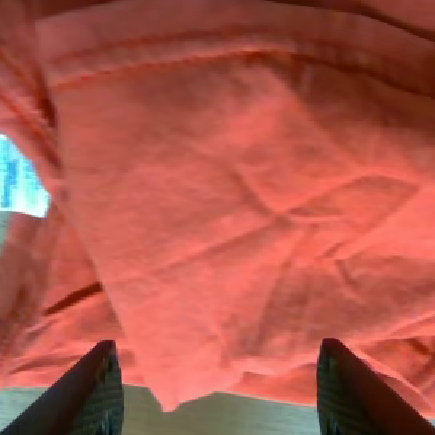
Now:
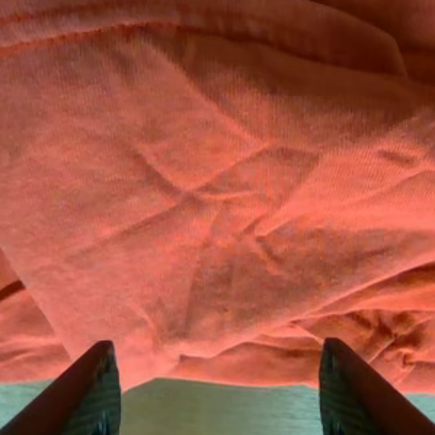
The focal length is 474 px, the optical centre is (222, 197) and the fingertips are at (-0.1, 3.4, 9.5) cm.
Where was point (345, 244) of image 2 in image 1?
[419, 271]
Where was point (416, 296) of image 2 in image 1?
out of view
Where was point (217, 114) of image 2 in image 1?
[324, 141]
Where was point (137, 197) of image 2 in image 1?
[231, 216]
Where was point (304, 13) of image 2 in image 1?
[408, 47]
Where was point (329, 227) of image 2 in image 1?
[407, 254]
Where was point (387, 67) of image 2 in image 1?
out of view
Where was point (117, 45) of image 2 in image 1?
[236, 71]
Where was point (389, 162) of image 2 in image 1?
out of view
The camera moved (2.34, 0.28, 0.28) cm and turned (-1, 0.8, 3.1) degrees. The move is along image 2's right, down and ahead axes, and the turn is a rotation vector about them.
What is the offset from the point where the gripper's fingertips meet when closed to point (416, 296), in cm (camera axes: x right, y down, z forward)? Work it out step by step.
Match in image 1: out of view, so can't triangulate
Estimated depth: about 16.3 cm
Right of the camera = (x - centre x) * depth / focal length = (416 - 222) * 16.3 / 474 = 6.7 cm
Down from the camera = (y - centre y) * depth / focal length = (296 - 197) * 16.3 / 474 = 3.4 cm
From the fingertips = (right, down, depth) - fingertips = (6.7, 3.4, 16.3) - (-0.1, 3.4, 9.5) = (6.8, 0.0, 6.8) cm
Would closing now pinch that exact spot? no
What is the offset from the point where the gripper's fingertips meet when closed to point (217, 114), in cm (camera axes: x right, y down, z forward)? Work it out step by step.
Match in image 1: (324, 141)
Lens distortion: small
With the camera's turn undone = (324, 141) rotated by (1, -0.8, -3.1) degrees = (314, 128)
Disparity in x = 314 - 217 = 97 px
Pixels from centre = 314 - 222 = 92 px
Depth = (focal length * move right - pixels from centre * move ahead) / disparity = (474 * 2.34 - 92 * 0.28) / 97 = (1109.16 - 25.76) / 97 = 1083.4 / 97 = 11.2 cm
Right of the camera = (x - centre x) * depth / focal length = (217 - 222) * 11.2 / 474 = -0.1 cm
Down from the camera = (y - centre y) * depth / focal length = (114 - 197) * 11.2 / 474 = -2.0 cm
From the fingertips = (right, down, depth) - fingertips = (-0.1, -2.0, 11.2) - (-0.1, 3.4, 9.5) = (0.0, -5.4, 1.7) cm
Would closing now pinch that exact spot? no
